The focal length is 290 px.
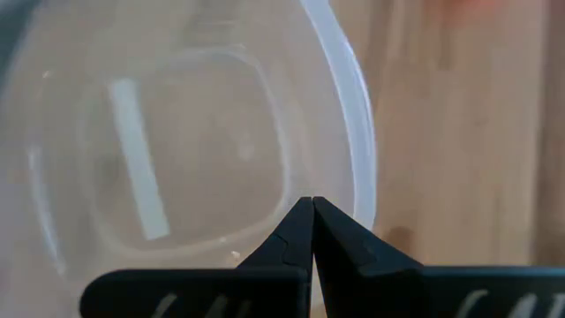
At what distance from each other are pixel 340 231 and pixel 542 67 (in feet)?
0.53

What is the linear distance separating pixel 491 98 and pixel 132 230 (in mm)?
203

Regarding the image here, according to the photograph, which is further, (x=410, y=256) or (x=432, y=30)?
(x=432, y=30)

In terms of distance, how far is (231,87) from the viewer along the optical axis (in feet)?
0.52

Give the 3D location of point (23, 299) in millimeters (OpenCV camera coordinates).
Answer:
(-136, 71, 145)

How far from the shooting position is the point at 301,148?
15.0 centimetres

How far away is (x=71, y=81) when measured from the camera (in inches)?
6.42

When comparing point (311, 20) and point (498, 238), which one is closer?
point (498, 238)

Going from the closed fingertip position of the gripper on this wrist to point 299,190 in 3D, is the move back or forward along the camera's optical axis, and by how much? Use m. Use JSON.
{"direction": "forward", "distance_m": 0.037}

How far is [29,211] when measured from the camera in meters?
0.15

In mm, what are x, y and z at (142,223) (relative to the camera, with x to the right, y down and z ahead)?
(-77, 33, 149)

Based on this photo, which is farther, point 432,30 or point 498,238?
point 432,30

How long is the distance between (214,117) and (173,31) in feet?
0.19

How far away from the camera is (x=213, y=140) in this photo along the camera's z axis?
154mm

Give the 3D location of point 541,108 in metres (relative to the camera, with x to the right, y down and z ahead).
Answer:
(0.133, -0.028, 0.149)

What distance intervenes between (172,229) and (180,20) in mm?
119

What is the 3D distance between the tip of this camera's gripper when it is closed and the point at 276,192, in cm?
4.2

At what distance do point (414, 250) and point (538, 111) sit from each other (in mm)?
99

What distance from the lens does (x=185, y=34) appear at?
0.17m

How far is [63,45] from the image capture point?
16.7cm

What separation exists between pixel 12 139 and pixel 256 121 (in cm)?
13.6

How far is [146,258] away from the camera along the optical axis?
0.478ft

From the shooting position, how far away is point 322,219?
8.4 centimetres

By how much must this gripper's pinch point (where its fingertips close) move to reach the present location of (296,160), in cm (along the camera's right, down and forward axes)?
(-0.7, -1.9, 4.0)

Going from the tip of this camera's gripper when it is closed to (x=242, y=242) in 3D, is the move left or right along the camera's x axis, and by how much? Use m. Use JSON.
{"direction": "left", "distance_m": 0.034}
